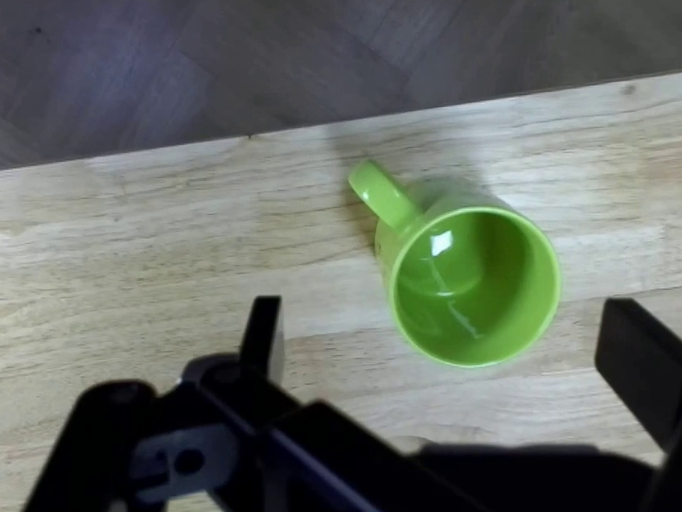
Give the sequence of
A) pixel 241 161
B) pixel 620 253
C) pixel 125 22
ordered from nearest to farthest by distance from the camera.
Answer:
pixel 241 161 → pixel 620 253 → pixel 125 22

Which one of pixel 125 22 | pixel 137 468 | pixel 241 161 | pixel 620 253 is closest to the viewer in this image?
pixel 137 468

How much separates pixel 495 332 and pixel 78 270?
0.865 feet

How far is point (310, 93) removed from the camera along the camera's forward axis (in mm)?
1028

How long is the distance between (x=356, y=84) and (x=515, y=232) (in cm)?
75.9

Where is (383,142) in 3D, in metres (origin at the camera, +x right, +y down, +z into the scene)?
(0.026, -0.070, 0.363)

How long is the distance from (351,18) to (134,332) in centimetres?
76.8

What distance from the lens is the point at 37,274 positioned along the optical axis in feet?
1.253

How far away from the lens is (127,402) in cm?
10.5

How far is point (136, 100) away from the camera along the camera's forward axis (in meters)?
1.022

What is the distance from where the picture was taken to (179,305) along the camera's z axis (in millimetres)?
391

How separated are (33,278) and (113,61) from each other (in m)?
0.737

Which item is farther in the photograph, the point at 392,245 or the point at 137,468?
the point at 392,245

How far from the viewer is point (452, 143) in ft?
1.198

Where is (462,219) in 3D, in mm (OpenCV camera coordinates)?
(76, -23, 370)

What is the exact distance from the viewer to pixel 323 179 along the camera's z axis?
37.0cm

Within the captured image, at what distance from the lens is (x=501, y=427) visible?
427 mm

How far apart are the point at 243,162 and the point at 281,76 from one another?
0.703m

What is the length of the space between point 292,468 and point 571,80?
3.549ft

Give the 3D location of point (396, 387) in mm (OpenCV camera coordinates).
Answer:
(39, 92, 414)

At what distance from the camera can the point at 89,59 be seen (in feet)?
3.286

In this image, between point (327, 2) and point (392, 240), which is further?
point (327, 2)

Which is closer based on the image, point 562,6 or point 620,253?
point 620,253
